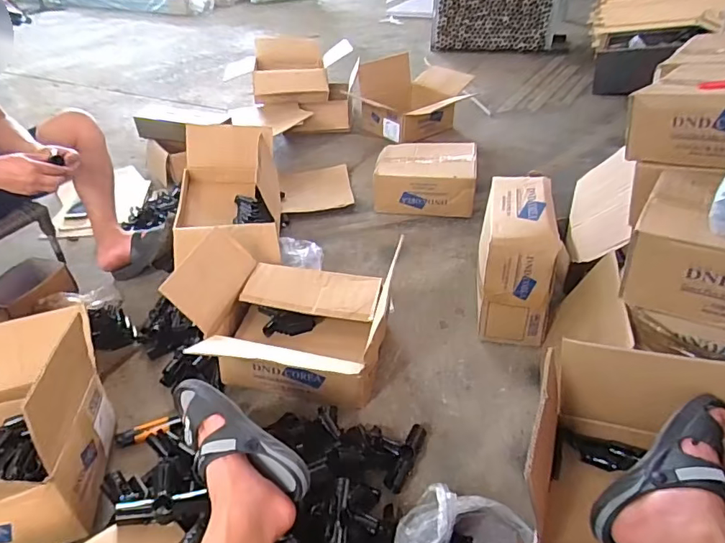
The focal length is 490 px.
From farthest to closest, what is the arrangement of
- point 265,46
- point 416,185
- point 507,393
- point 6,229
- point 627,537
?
1. point 265,46
2. point 416,185
3. point 6,229
4. point 507,393
5. point 627,537

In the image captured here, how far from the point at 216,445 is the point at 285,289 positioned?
48.9cm

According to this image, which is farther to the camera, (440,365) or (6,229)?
(6,229)

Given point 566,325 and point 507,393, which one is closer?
point 507,393

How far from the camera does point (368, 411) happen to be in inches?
39.92

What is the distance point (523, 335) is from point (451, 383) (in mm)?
217

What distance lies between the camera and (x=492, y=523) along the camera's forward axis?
2.564ft

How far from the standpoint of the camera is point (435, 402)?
1.048 m

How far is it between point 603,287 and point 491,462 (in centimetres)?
41.7

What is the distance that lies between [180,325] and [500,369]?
2.506 ft

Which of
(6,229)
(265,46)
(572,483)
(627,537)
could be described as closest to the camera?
(627,537)

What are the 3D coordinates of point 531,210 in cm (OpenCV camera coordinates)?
(38.2, -14.1, 112.4)

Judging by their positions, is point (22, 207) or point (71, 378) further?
point (22, 207)

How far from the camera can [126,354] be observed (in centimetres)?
116.2

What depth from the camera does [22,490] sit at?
68.4cm

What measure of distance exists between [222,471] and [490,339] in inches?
27.82

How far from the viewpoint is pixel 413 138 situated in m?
2.175

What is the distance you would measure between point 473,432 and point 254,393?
467 mm

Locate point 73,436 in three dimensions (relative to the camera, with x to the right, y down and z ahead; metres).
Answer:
(-0.483, 0.275, 0.795)

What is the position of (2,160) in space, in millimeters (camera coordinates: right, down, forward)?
(-802, -248, 1053)

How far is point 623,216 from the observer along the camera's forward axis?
3.743 feet

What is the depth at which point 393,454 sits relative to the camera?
908mm

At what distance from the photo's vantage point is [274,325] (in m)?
1.093
